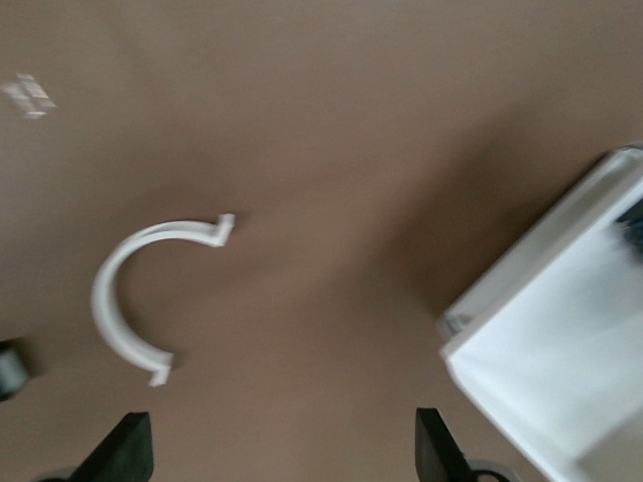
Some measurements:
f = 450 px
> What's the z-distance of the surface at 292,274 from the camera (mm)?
466 millimetres
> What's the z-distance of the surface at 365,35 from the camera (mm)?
392 millimetres
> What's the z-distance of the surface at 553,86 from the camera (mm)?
439 millimetres
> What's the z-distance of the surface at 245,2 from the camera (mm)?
366 millimetres
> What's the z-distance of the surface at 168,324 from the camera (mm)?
462 millimetres
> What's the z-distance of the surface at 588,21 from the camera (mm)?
421 millimetres
